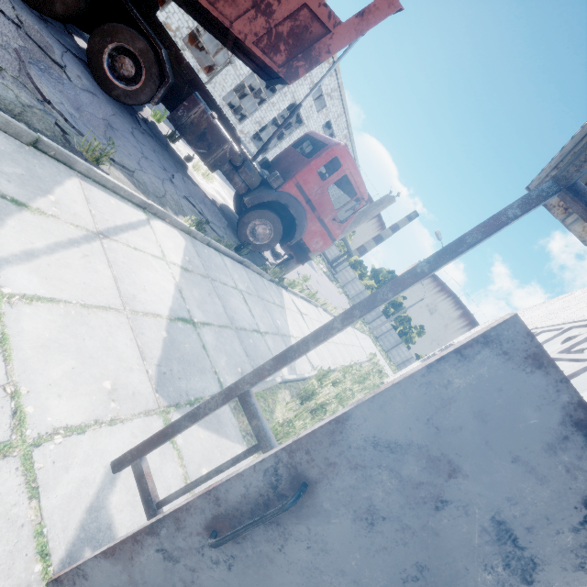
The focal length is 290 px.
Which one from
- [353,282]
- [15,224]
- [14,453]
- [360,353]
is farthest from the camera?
[353,282]

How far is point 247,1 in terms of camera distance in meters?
5.43

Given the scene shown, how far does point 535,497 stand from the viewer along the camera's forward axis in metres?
0.87

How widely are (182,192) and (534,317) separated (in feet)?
36.3

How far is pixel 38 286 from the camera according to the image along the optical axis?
219 centimetres

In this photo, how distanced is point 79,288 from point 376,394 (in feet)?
8.64

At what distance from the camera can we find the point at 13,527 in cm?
137

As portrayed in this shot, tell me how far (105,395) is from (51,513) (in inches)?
29.5

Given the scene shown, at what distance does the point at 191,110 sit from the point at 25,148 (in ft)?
13.0

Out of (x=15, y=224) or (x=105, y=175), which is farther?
(x=105, y=175)

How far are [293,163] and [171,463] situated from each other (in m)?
7.66

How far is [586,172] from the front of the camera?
4.31 feet

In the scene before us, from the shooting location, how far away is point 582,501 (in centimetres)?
84

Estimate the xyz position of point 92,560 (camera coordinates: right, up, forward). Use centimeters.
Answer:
(-84, -112, 123)

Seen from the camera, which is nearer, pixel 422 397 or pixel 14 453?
pixel 422 397

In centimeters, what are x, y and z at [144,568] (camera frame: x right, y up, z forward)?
(-59, -109, 117)

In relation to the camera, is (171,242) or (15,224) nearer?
(15,224)

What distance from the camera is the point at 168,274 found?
392 cm

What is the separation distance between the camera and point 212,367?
11.6 feet

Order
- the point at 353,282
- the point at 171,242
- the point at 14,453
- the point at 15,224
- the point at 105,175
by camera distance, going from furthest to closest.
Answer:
the point at 353,282
the point at 171,242
the point at 105,175
the point at 15,224
the point at 14,453

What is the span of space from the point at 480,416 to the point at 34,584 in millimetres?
2018

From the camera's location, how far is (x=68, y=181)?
10.7 feet

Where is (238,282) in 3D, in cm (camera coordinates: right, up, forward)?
(-116, 24, 625)
